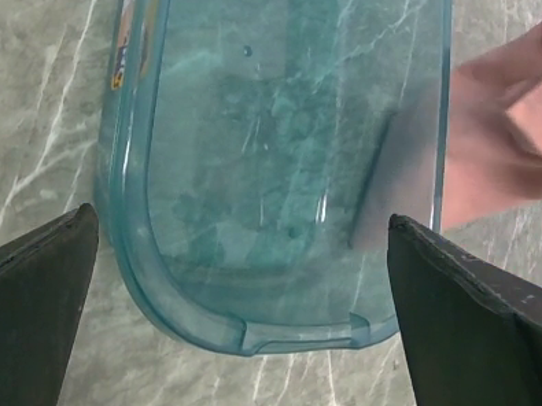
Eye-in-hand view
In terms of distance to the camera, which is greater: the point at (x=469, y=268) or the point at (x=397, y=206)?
the point at (x=397, y=206)
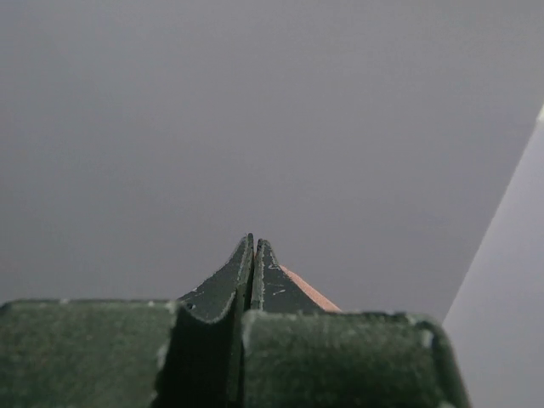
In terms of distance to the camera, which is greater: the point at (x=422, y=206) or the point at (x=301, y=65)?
the point at (x=422, y=206)
